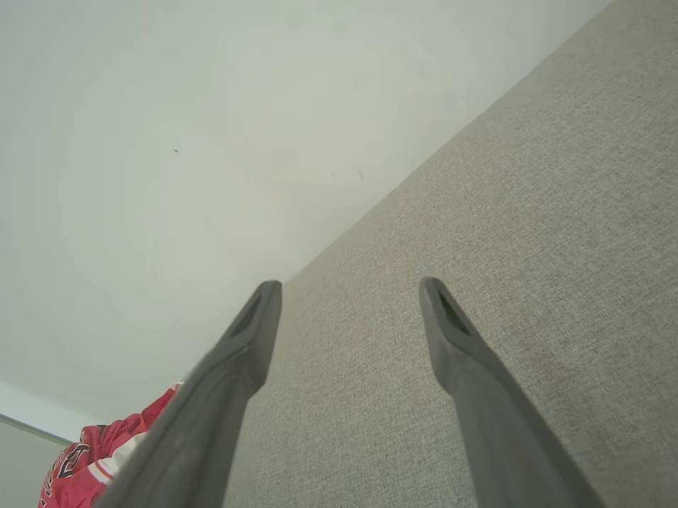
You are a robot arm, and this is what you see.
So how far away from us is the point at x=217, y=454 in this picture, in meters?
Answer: Depth: 0.064 m.
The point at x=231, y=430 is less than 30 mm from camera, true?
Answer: No.
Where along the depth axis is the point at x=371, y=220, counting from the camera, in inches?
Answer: 16.3 in from the camera.
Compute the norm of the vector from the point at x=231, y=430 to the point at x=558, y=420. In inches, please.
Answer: The distance is about 5.4 in.
